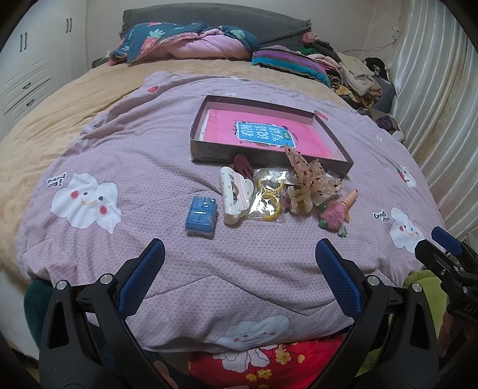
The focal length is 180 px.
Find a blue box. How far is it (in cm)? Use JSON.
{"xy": [203, 209], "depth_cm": 21.1}
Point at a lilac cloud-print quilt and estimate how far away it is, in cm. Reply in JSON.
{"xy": [251, 287], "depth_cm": 17.6}
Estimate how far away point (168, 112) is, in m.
0.38
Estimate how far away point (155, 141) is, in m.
0.32
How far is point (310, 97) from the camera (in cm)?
69.0
